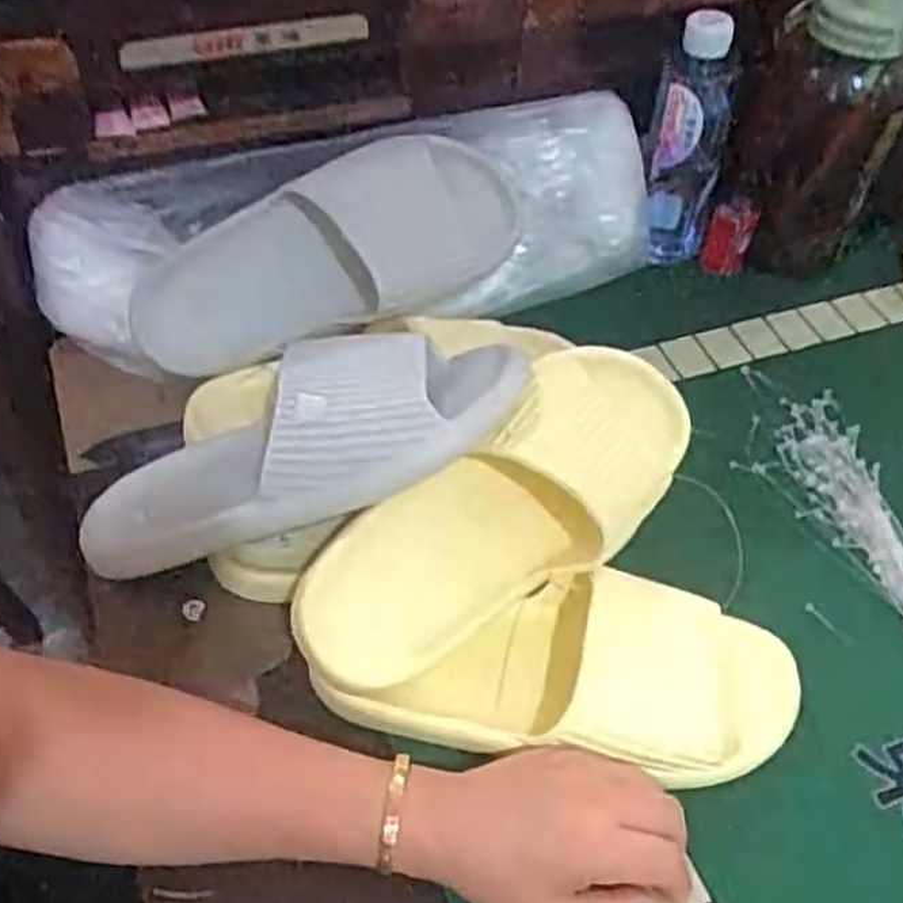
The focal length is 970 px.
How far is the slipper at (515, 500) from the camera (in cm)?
52.5
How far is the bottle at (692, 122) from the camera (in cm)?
74.4
